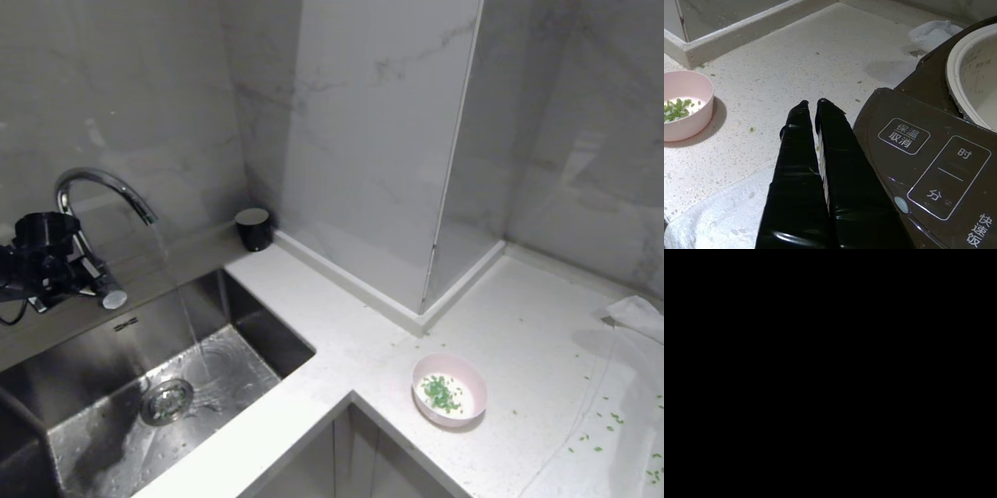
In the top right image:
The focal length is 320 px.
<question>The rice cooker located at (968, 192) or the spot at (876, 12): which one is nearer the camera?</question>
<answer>the rice cooker located at (968, 192)</answer>
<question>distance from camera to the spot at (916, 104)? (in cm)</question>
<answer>18.6 cm</answer>
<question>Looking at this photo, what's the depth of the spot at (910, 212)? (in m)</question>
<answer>0.143 m</answer>
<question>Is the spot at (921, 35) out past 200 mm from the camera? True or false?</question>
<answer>true</answer>
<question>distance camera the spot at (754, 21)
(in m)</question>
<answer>0.597 m</answer>
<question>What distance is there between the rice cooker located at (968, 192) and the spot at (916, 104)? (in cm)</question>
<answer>5.9 cm</answer>
